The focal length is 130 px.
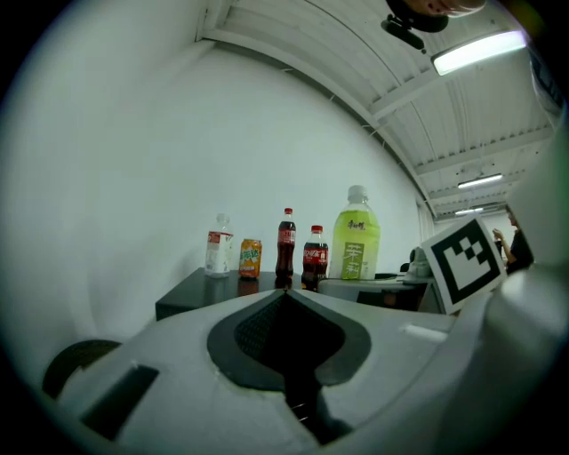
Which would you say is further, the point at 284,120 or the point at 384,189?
the point at 384,189

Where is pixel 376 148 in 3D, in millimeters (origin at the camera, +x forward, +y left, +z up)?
(1478, -1261, 1043)

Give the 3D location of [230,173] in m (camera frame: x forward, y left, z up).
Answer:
(0.581, 0.251, 0.240)

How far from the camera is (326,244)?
322 millimetres

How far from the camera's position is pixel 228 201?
1.859 ft

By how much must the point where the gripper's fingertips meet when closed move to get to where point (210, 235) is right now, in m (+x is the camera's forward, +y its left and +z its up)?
(0.243, 0.219, 0.024)

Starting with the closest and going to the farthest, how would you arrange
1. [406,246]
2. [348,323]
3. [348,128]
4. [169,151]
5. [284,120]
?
[348,323]
[169,151]
[284,120]
[348,128]
[406,246]

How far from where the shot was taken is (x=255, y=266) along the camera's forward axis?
0.377 meters

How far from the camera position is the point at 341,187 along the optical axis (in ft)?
3.103

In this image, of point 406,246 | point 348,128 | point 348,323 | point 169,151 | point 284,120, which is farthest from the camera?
point 406,246

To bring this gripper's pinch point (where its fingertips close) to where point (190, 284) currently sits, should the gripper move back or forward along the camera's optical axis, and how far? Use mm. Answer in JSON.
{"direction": "forward", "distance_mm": 123}

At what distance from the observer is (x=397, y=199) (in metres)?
1.590

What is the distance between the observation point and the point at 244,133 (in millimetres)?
632

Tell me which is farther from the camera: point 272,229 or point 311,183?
point 311,183

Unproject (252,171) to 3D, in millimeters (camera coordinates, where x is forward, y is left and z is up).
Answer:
(633, 161, 269)

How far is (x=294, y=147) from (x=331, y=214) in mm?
497

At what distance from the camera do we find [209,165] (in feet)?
1.759

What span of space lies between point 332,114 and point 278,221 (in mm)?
1275

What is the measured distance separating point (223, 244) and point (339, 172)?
96.7 cm

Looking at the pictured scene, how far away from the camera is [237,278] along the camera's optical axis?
348 millimetres

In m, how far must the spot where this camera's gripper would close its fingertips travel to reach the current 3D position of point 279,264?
0.340

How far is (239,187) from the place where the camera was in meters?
0.595

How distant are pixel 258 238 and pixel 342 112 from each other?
1.684m

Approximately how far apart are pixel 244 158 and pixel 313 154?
485 mm

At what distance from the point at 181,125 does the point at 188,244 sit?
0.577 meters

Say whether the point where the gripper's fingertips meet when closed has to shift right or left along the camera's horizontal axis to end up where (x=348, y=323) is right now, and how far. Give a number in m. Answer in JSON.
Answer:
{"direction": "right", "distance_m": 0.025}
